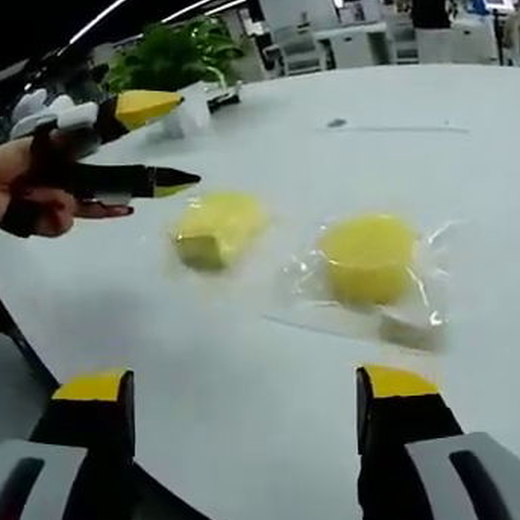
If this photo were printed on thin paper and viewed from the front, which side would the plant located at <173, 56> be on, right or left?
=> Left.
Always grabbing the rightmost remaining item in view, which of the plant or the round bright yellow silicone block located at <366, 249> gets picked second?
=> The plant.
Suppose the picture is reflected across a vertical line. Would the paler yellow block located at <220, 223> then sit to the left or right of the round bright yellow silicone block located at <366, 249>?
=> Right.
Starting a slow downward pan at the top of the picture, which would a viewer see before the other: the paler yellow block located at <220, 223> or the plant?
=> The plant.
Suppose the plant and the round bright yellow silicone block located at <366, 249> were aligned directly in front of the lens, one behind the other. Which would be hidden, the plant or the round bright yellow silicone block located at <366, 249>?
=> The plant.
